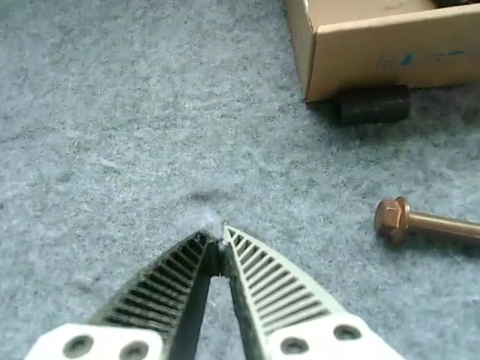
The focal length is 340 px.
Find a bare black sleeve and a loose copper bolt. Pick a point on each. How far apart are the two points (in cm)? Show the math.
Bare black sleeve: pixel (373, 103), depth ≈ 16.9 cm
Loose copper bolt: pixel (419, 222), depth ≈ 14.8 cm
Offset across the image ≈ 5.8 cm
Depth offset = 16.9 - 14.8 = 2.1 cm
Straight-line distance = √(offset across the image² + depth offset²) = √(5.8² + 2.1²) = 6.2 cm
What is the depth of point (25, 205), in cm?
18.6
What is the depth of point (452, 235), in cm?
14.7
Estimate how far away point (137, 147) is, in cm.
19.1
